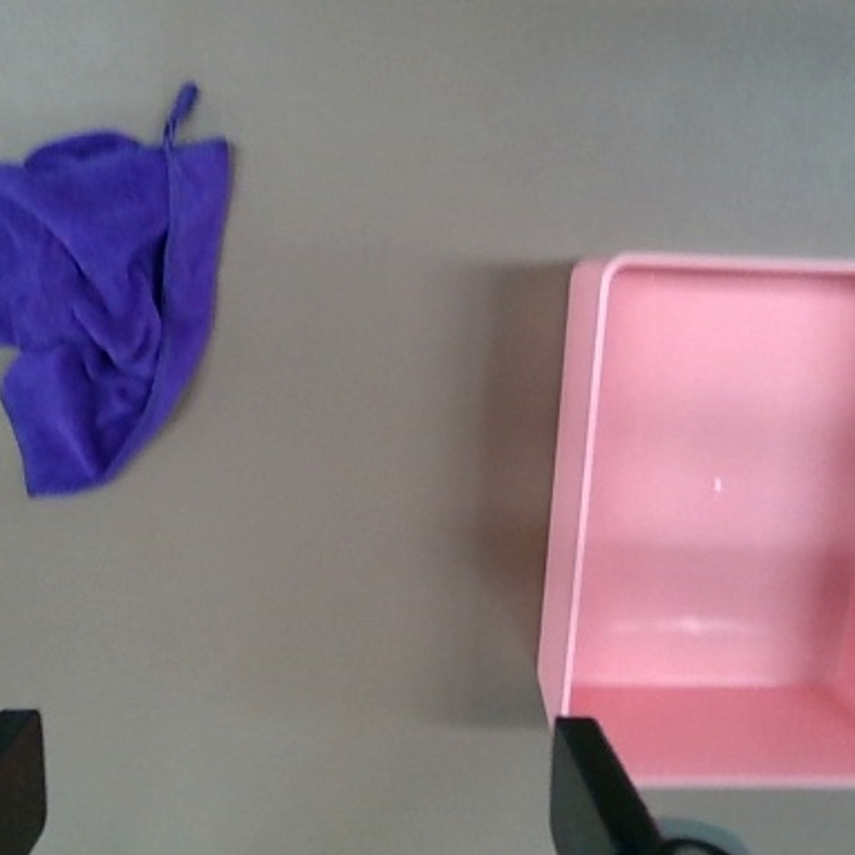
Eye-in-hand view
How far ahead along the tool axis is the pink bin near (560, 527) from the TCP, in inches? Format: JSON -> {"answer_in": 15.3}
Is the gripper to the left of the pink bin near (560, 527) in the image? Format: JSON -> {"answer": true}
